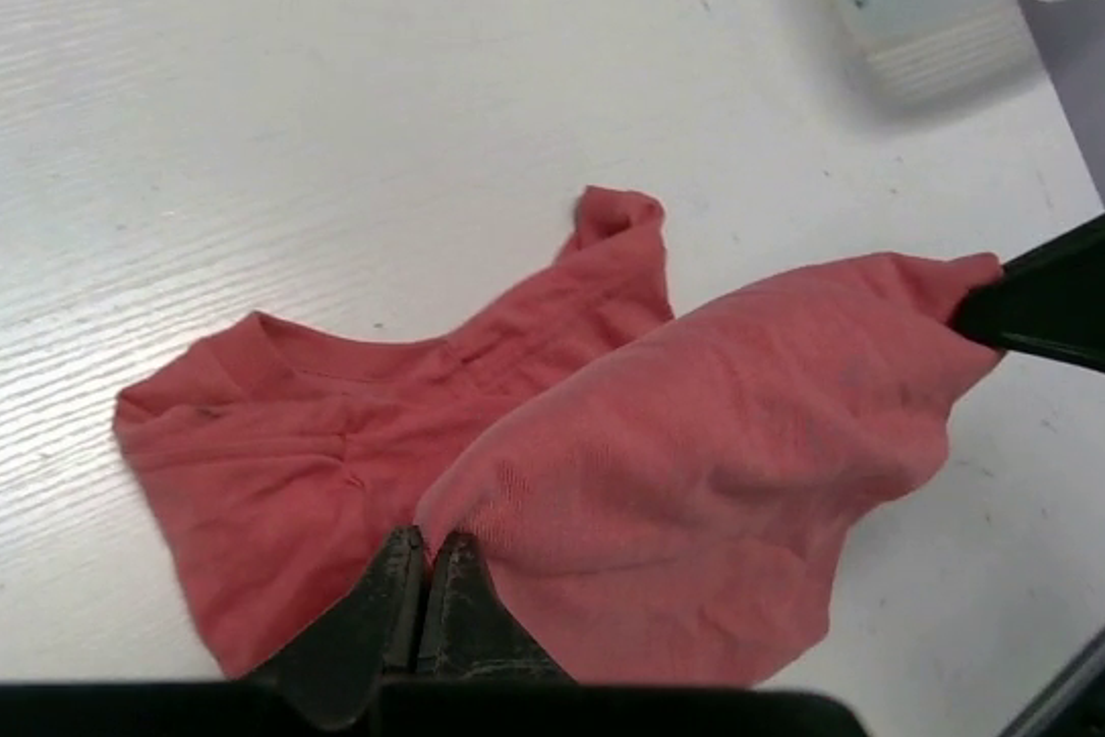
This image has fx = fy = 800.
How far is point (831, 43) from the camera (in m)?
0.454
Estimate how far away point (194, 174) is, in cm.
30.6
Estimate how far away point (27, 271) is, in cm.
28.0
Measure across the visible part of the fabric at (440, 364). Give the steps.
True size ≈ 25.0 cm
Edges: (167, 542), (659, 223)
Apparent size = √((659 − 167)² + (542 − 223)²) = 586 px
